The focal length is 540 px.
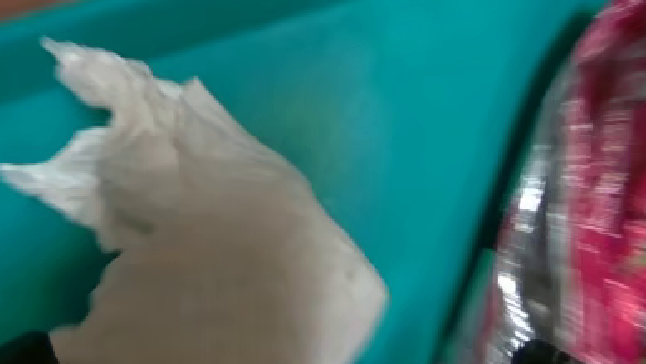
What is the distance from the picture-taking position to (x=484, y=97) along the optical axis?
0.512ft

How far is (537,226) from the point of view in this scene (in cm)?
13.3

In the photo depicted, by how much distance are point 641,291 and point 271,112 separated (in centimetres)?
10.0

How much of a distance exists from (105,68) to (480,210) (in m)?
0.107

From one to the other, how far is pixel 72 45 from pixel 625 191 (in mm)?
137

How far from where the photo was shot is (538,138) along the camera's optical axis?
0.137 meters

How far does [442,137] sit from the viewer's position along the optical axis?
0.154m

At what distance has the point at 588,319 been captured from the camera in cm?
12.8

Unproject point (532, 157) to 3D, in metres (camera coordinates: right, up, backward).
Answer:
(0.052, 0.006, -0.137)

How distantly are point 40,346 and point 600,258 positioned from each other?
0.393 ft

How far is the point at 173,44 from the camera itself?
140mm

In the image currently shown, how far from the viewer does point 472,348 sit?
5.35 inches

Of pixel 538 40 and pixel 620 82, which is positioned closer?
pixel 620 82

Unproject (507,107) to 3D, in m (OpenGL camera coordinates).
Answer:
(0.052, 0.021, -0.157)

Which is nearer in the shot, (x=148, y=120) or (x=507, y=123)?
(x=148, y=120)

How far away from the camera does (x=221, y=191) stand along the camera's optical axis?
0.126 metres

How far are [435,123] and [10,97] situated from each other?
11.4 cm

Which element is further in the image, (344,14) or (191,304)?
(344,14)

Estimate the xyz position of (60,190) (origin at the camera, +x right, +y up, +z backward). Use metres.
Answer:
(-0.066, -0.002, -0.131)

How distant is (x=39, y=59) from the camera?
0.129 metres
